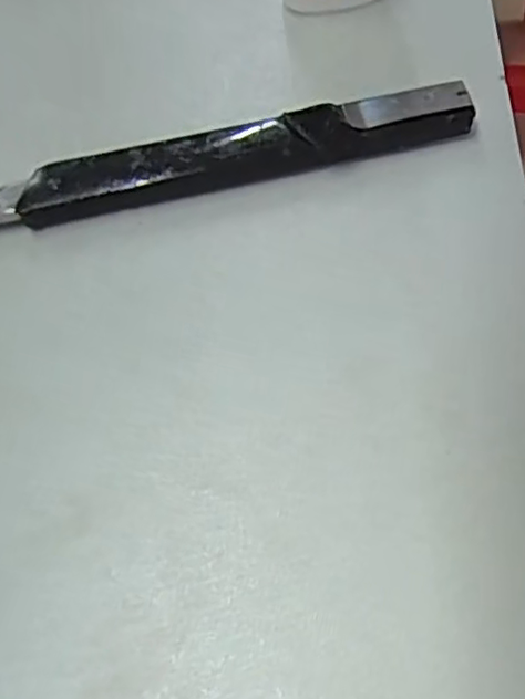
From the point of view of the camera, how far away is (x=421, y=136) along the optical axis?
190 millimetres

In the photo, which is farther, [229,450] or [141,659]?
[229,450]

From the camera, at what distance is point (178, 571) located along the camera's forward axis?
14.0 cm

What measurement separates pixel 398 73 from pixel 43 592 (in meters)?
0.181

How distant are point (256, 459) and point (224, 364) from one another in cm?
2.6

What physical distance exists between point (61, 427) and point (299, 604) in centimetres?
6.7

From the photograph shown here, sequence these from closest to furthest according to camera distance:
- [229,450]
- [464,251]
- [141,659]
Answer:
[141,659]
[229,450]
[464,251]

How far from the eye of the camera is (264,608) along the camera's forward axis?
0.442ft

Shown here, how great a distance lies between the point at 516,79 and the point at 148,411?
108.6 cm

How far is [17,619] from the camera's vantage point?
139mm

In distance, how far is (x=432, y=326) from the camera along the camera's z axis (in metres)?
0.164

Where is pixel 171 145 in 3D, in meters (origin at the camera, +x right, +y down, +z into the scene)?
(-0.024, -0.054, 0.192)

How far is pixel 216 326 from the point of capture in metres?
0.170

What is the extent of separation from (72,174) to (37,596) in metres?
0.108

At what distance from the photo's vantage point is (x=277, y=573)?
138mm

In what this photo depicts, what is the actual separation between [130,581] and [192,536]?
15 mm

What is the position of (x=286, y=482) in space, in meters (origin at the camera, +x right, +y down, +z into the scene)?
(0.005, 0.029, 0.148)

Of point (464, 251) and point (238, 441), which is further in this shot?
point (464, 251)

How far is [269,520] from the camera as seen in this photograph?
0.472 ft

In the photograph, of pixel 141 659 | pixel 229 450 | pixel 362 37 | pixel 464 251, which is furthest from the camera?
pixel 362 37

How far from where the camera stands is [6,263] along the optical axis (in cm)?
18.8

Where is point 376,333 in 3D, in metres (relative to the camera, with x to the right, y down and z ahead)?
(0.027, -0.004, 0.165)

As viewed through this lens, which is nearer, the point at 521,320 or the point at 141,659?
the point at 141,659
